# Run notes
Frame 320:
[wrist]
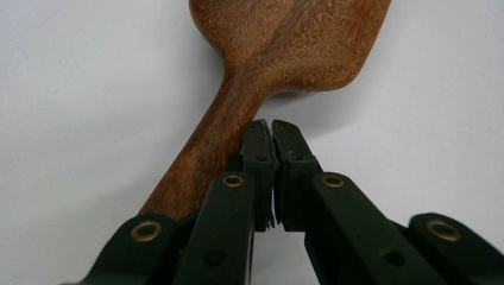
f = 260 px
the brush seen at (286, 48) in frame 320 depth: 10.0 centimetres
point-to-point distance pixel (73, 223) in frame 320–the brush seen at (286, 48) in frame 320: 10.9 centimetres
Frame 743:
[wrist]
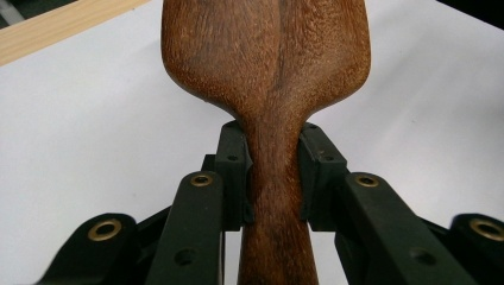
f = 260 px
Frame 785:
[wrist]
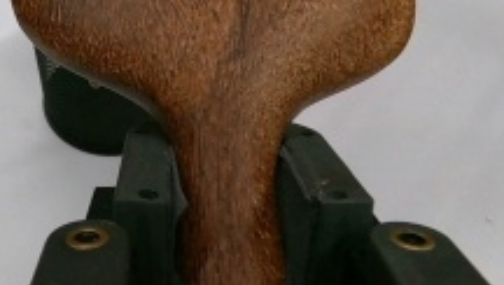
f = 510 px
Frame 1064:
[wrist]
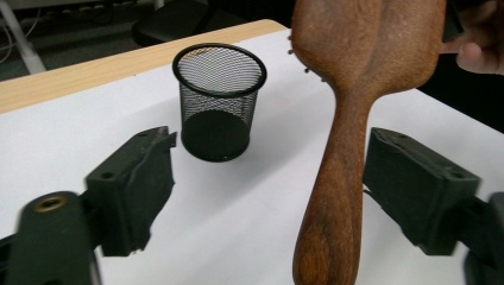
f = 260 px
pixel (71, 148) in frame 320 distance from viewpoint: 11.0 centimetres
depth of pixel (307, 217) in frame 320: 7.6 centimetres
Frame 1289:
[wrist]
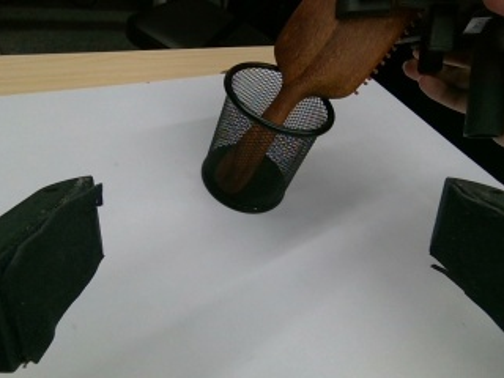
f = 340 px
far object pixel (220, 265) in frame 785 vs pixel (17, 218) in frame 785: pixel (17, 218) in frame 785
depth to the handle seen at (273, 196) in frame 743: 8.8 centimetres
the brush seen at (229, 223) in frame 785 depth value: 9.1 centimetres
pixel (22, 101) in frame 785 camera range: 29.7 centimetres
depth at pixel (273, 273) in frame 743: 7.3 centimetres
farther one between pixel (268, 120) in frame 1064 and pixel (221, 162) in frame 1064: pixel (268, 120) in frame 1064
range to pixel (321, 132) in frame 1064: 35.2 centimetres
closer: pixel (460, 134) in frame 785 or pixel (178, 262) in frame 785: pixel (178, 262) in frame 785
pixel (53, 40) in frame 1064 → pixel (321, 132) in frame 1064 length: 179.8 centimetres
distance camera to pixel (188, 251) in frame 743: 5.2 centimetres
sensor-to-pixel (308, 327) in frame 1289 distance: 25.3 centimetres
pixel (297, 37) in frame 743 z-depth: 9.7 centimetres
